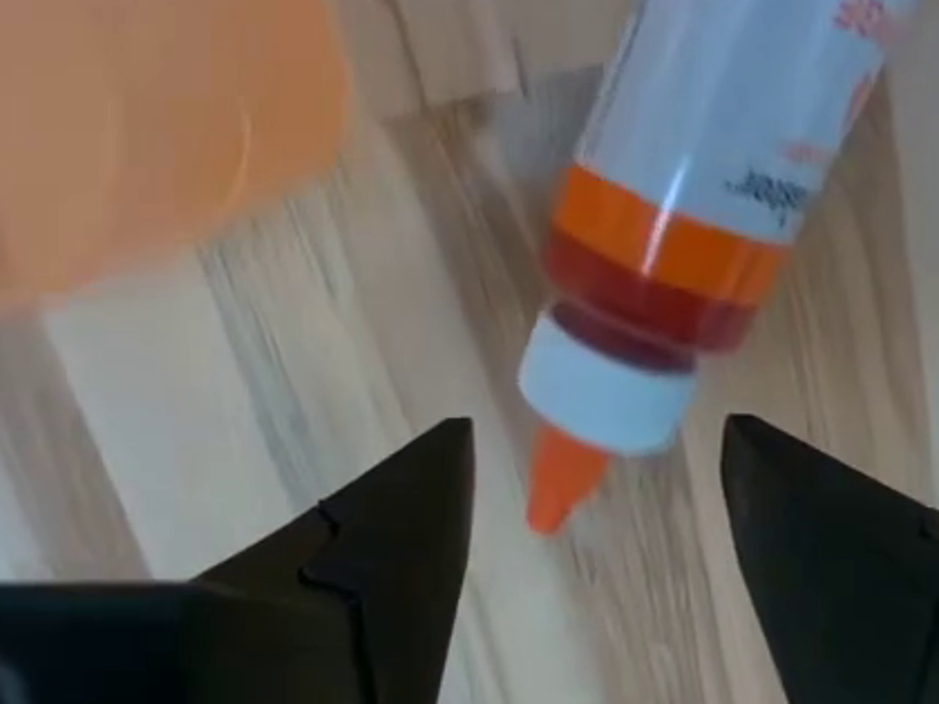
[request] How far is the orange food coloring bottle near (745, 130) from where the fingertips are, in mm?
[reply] 51
